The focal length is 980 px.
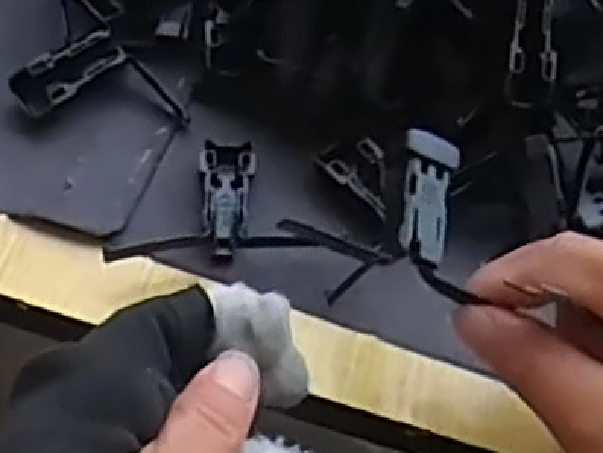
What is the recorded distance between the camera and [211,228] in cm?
35.1

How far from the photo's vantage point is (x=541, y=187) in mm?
353

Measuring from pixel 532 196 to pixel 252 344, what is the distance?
0.403 ft

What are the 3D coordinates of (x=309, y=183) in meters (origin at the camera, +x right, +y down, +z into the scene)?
(0.003, -0.016, 0.374)

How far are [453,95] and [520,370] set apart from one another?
121 millimetres

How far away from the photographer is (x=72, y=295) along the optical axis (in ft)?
1.114

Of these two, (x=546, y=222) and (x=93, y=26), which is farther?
(x=93, y=26)

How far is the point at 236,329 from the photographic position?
0.287 metres

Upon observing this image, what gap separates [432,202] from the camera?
299 millimetres

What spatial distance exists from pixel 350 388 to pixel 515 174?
0.097 metres

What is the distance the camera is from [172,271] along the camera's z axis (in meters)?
0.354

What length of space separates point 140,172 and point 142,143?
1.5cm

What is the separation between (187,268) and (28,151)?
0.081 m

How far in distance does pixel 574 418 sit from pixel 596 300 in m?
0.033

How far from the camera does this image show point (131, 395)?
0.248 m

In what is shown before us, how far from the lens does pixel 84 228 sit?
1.154 ft

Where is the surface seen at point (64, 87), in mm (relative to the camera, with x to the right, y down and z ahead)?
(-92, -54, 377)

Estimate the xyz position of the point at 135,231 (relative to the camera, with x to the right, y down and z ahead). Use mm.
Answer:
(-60, 2, 353)

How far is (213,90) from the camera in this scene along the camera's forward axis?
1.280ft
